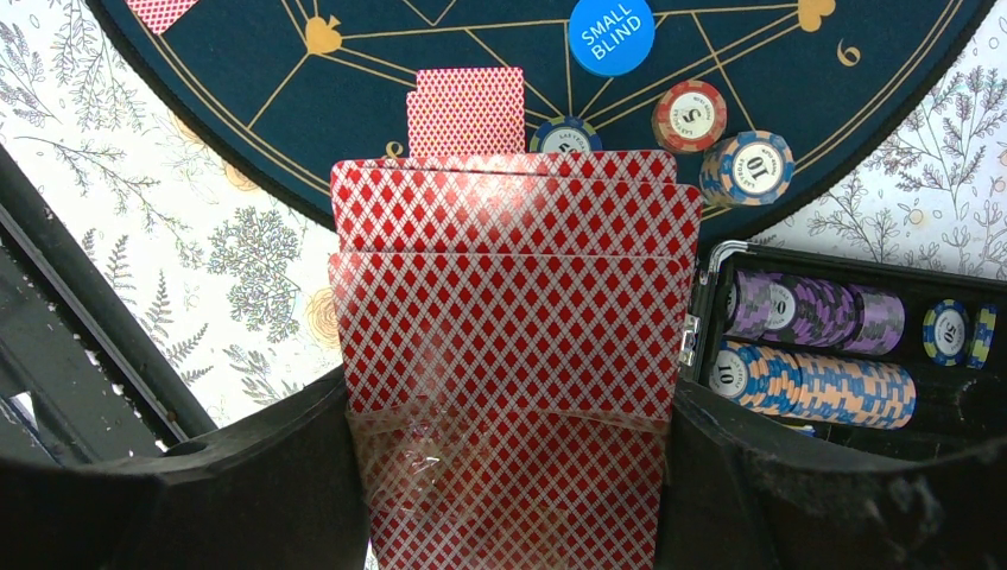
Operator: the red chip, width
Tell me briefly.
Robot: About 0.04 m.
